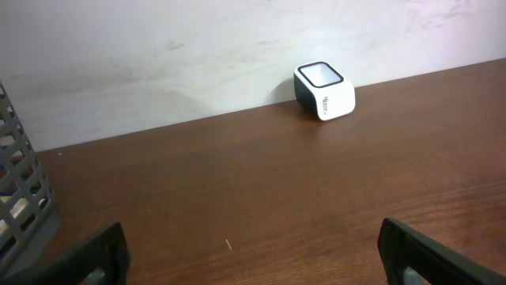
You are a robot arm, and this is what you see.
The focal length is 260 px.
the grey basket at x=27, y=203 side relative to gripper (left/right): Left.
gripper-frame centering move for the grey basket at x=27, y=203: Left by 29.7 cm, down by 14.4 cm.
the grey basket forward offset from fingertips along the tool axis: 19.2 cm.
